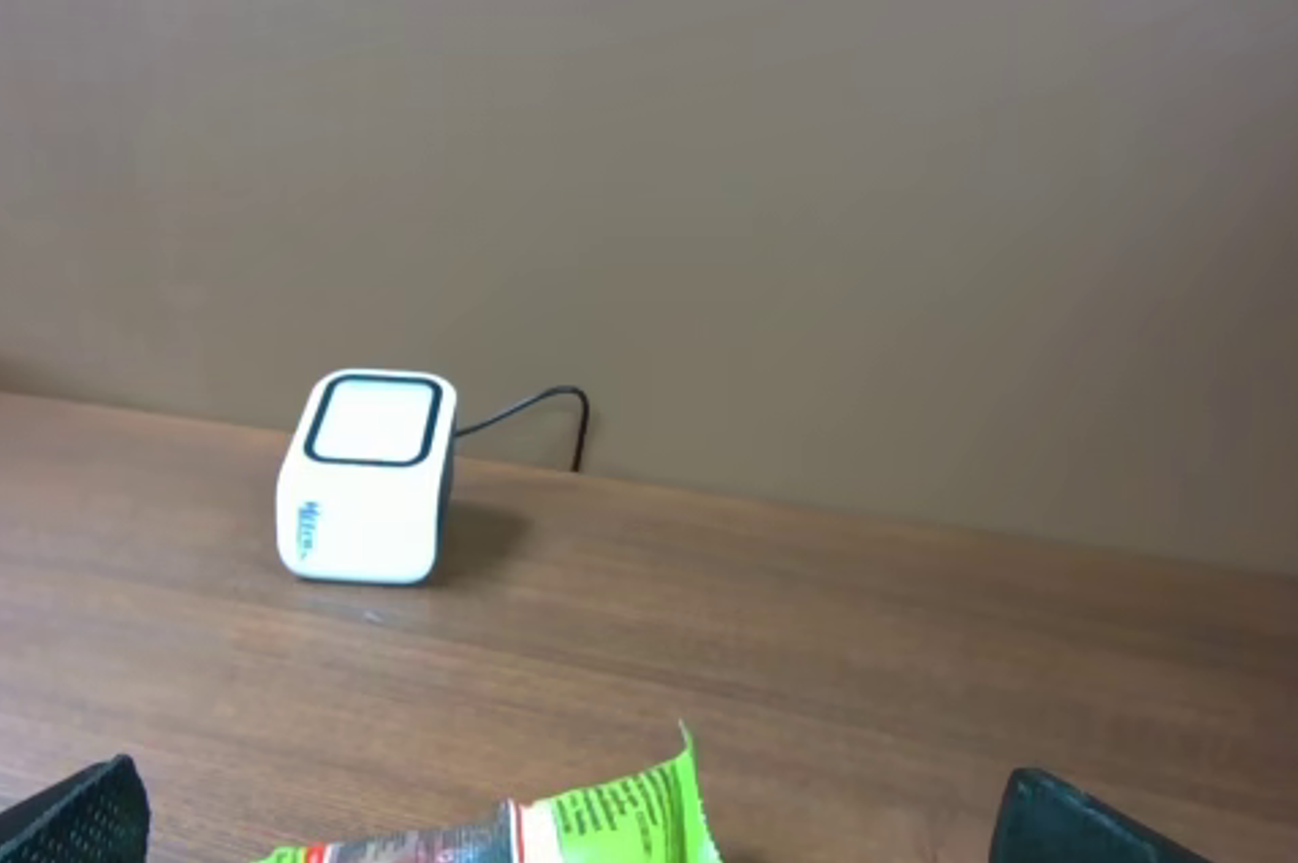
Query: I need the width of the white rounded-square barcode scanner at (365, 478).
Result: 9.3cm
